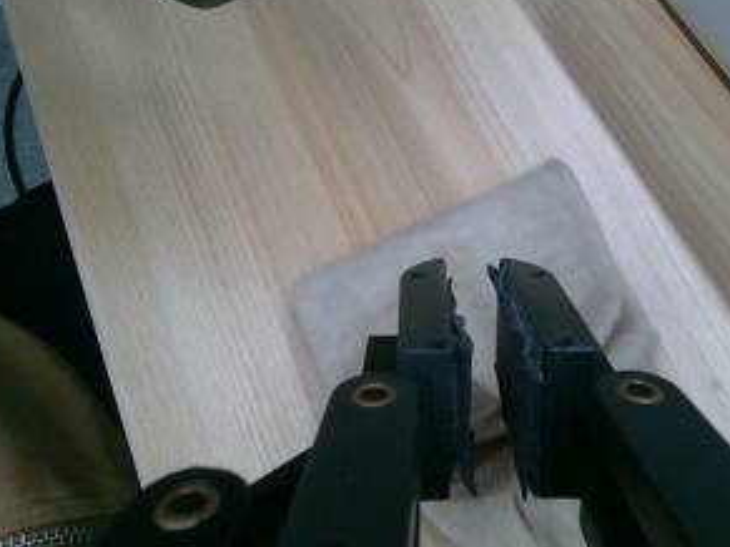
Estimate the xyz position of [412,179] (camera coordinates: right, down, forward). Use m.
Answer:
(0.016, -0.031, 0.178)

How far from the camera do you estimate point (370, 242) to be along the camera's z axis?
0.173m

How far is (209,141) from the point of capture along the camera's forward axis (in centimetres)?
19.3

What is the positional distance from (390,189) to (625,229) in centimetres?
7.6

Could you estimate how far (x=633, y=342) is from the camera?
15.2cm

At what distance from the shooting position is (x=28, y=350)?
0.810 ft

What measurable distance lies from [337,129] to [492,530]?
0.437 ft

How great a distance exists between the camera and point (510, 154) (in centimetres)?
17.5

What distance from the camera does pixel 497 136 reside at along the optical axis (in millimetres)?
178

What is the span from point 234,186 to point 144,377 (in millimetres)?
66

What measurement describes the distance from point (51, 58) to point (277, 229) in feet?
0.375

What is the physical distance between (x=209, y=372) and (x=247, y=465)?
3.0cm

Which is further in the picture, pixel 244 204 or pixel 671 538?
pixel 244 204

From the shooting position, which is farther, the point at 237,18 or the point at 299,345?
the point at 237,18

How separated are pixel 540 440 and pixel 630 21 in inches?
6.98

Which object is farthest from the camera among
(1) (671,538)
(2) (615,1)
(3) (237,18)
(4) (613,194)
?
(3) (237,18)

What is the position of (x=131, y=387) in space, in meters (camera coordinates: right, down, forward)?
(-0.069, 0.034, 0.171)

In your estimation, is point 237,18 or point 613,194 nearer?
point 613,194

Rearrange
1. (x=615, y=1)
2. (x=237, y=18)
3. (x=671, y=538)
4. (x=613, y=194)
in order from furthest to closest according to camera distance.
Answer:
1. (x=237, y=18)
2. (x=615, y=1)
3. (x=613, y=194)
4. (x=671, y=538)

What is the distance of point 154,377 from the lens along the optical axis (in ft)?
0.561

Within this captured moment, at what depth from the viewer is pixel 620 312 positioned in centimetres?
15.4

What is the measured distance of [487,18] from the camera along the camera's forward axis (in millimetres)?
192

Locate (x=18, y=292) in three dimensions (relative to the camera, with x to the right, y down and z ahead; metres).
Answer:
(-0.163, 0.009, 0.278)
